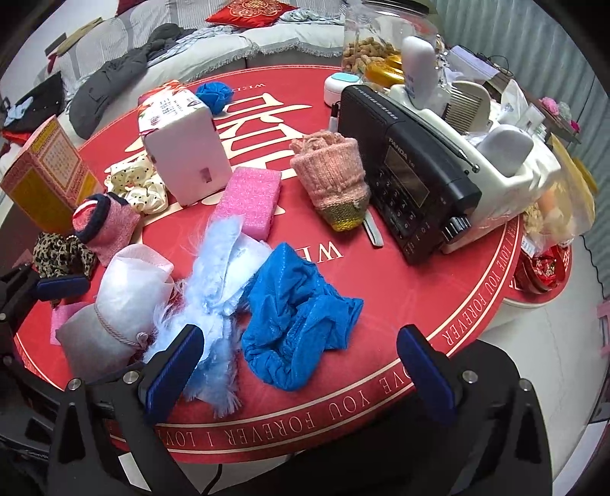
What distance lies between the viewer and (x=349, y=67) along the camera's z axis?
0.299 meters

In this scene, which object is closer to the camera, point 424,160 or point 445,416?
point 445,416

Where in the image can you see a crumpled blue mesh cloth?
(301, 317)

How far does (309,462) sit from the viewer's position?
115 mm

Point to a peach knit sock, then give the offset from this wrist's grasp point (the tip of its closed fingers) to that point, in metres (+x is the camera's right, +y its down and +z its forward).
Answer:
(332, 176), offset (0.023, -0.098, 0.031)

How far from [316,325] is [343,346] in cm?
2.2

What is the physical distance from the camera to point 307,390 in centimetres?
14.3

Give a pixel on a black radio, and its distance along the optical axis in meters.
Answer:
[404, 172], 0.146 meters

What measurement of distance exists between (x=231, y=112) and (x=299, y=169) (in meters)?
0.233

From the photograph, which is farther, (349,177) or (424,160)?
(349,177)

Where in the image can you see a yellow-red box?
(42, 176)

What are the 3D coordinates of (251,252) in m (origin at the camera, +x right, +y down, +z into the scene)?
(-0.032, -0.006, 0.156)

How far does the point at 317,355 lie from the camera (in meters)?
0.123

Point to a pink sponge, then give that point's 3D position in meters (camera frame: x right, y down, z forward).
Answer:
(248,198), at (-0.043, -0.053, 0.191)

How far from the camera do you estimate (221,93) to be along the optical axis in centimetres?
27.1

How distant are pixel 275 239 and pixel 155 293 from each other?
0.349 feet

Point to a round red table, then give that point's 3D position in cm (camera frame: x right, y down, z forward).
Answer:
(450, 305), at (12.8, 3.7, 16.6)

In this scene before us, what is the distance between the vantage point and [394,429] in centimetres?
12.1

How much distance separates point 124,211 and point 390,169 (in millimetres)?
239

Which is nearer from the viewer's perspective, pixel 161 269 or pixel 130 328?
pixel 130 328

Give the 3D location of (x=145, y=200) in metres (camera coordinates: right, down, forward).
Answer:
(-0.154, -0.061, 0.194)

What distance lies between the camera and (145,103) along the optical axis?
17.2cm

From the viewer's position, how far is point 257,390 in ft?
0.471
